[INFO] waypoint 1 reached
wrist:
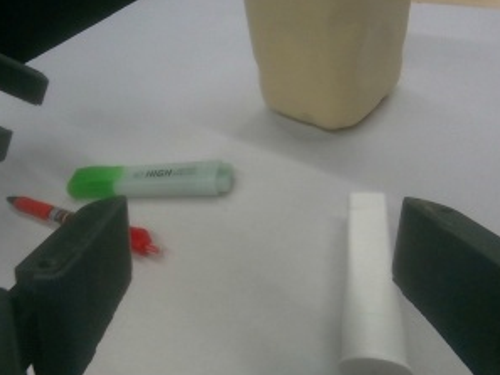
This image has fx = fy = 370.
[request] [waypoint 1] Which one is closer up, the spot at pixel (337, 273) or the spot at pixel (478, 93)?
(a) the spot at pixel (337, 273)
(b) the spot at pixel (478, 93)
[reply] a
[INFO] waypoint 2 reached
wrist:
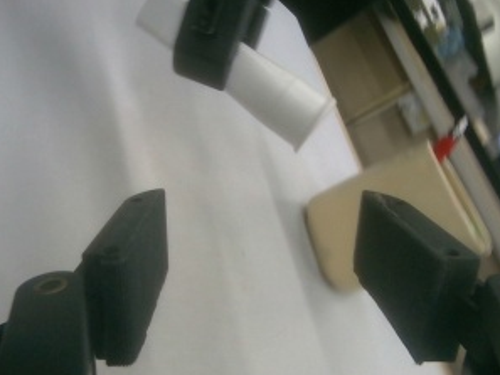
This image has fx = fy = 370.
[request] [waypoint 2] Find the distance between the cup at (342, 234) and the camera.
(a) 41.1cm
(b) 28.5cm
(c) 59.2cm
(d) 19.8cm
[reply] b
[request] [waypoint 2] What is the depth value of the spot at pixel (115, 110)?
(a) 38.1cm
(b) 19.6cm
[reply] b
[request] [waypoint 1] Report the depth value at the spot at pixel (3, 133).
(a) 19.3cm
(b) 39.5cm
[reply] a
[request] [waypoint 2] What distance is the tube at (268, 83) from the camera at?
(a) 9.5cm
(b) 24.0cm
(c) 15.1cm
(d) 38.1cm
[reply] c
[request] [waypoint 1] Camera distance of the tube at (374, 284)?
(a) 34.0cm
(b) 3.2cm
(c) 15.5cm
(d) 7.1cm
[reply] c
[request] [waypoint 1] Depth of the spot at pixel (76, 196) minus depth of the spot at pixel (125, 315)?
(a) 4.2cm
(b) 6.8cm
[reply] b
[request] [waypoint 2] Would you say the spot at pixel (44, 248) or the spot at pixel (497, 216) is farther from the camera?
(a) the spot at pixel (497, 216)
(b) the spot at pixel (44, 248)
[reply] a
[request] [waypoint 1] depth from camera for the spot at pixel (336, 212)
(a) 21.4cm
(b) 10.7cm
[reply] a
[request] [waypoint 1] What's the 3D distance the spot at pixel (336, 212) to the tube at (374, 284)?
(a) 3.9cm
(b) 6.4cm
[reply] b
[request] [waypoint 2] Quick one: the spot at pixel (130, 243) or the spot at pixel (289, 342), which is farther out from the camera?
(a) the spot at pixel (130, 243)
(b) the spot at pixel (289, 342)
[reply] b
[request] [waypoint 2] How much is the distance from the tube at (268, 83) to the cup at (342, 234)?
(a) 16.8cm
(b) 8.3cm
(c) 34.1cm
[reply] a
